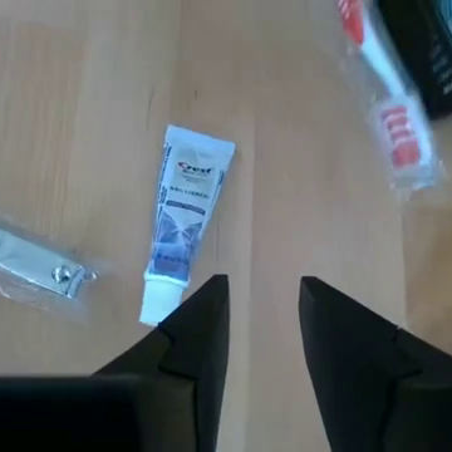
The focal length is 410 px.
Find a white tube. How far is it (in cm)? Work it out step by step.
Location: (197, 158)
Endpoints: (146, 322), (202, 135)
Size in the image = √((202 − 146)² + (322 − 135)²) = 195 px
Real size ≈ 10.0 cm
Distance from the camera = focal length × real size / size in the image = 410 × 10.0 / 195 = 21.0 cm
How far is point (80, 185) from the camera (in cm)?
19.7
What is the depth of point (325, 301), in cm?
8.8
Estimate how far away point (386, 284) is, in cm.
22.9
